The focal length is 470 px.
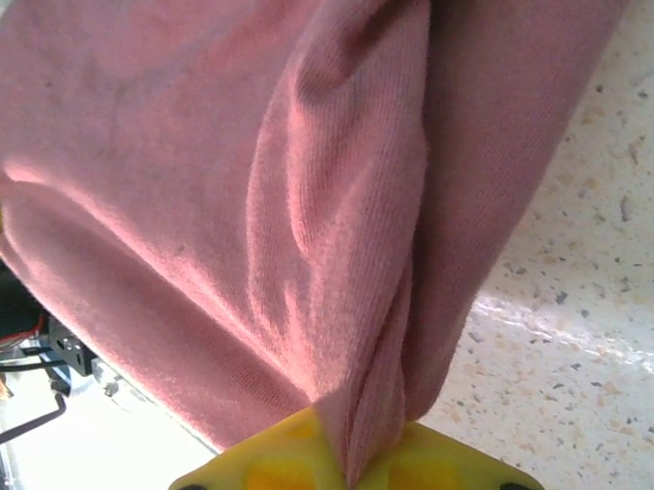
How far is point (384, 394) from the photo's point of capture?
0.07 meters

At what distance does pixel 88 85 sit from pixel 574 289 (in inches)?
7.84

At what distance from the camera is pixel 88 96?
0.642 ft

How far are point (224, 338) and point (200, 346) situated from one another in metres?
0.01

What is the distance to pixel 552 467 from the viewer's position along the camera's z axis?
0.14m

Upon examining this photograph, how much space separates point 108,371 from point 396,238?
36.3 cm

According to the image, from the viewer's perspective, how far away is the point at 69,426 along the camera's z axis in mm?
479

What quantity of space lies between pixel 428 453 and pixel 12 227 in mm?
207

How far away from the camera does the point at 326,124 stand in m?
0.08

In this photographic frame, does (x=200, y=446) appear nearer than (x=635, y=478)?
No

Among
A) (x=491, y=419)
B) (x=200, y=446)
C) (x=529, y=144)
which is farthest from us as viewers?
(x=200, y=446)

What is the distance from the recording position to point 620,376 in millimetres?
124

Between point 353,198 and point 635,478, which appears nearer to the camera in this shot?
point 353,198

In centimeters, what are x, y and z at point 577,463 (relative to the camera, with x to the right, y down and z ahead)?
(7.7, 6.7, 13.7)

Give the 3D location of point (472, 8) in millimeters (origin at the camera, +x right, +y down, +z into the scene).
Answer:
(34, -54, 107)

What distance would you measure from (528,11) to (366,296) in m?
0.08

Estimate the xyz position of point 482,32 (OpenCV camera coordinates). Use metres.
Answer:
(0.035, -0.048, 0.106)

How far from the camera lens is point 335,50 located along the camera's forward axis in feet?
0.27

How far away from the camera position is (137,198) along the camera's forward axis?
0.16 m

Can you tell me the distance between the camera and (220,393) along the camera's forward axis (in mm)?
127

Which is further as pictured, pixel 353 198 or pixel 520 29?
pixel 520 29

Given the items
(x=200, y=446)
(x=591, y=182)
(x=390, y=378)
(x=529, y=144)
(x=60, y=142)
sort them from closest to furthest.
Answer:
(x=390, y=378) < (x=529, y=144) < (x=591, y=182) < (x=60, y=142) < (x=200, y=446)

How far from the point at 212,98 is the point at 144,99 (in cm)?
3.8
